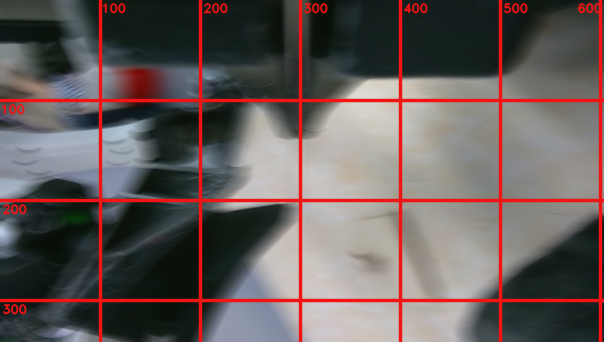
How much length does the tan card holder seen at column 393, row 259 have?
around 10.5 cm

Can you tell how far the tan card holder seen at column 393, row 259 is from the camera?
It's roughly 34.3 cm from the lens.

